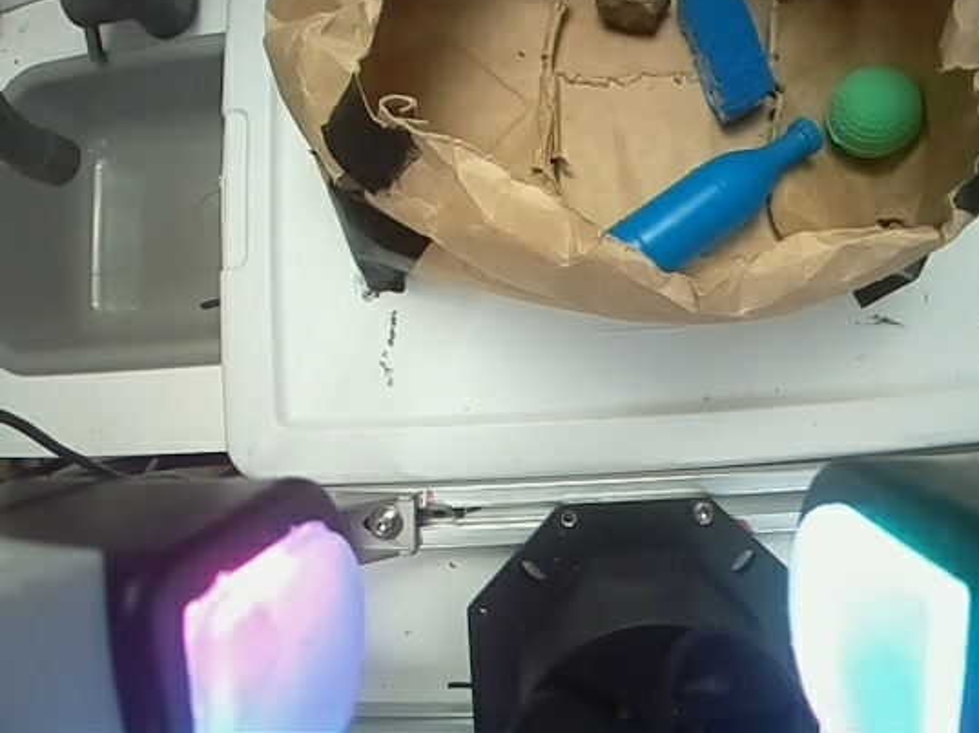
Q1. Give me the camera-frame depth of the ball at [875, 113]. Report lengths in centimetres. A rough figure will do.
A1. 26 centimetres.

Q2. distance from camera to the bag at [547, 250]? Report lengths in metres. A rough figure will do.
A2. 0.17 metres.

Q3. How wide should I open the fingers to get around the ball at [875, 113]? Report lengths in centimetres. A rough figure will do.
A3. 4 centimetres.

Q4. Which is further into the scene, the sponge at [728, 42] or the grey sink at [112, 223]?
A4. The grey sink.

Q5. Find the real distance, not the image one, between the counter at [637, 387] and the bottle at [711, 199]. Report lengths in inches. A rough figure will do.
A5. 4 inches.

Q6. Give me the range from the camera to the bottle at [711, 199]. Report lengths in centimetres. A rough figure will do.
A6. 26 centimetres.

